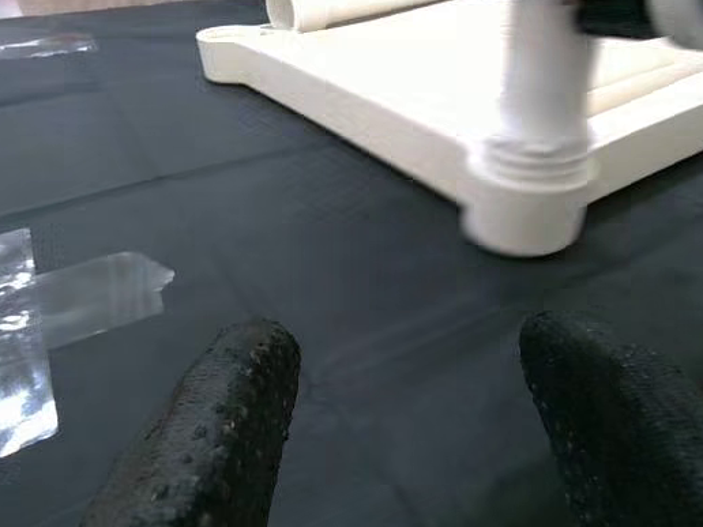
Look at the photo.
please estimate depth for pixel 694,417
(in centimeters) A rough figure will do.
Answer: approx. 6 cm
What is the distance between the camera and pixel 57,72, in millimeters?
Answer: approx. 467 mm
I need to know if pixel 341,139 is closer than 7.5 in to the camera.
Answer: no
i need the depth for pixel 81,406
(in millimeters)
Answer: approx. 187 mm
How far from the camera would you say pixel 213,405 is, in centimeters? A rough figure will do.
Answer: approx. 7 cm
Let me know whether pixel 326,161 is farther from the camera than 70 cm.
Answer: no
